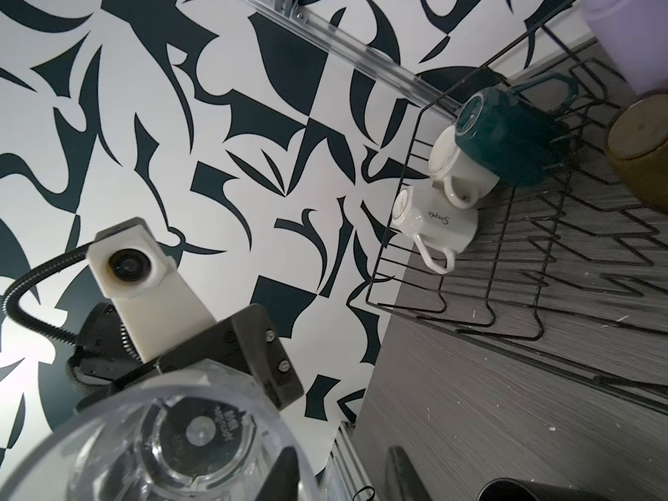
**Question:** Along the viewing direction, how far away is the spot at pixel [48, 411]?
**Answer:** 61.1 cm.

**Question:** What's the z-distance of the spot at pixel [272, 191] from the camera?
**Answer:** 68.5 cm.

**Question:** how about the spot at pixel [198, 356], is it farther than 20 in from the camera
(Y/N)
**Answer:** N.

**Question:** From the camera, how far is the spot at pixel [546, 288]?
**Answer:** 37.2 cm.

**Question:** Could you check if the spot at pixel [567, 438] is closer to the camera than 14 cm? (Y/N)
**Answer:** N.

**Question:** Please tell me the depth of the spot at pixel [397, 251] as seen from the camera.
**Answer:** 74.1 cm.

